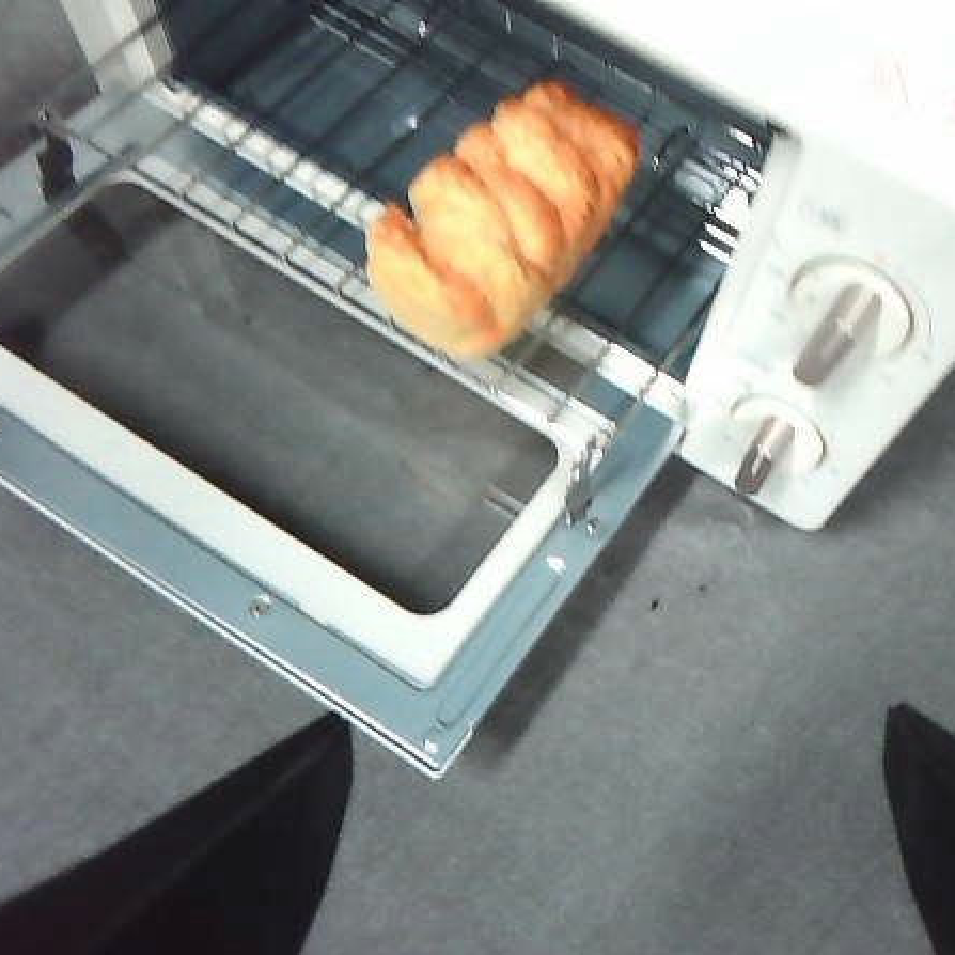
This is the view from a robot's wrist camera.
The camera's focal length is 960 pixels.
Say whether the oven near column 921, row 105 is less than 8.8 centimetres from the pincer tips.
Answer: no
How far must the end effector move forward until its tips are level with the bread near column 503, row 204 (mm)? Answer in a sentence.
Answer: Along the gripper's pointing direction, the bread near column 503, row 204 lies ahead of the fingertips by 226 millimetres.
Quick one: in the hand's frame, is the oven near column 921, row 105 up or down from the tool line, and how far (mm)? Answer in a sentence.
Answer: The up/down move of the end effector in its own frame that lines it up with the oven near column 921, row 105 is 79 millimetres up.
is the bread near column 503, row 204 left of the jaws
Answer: yes
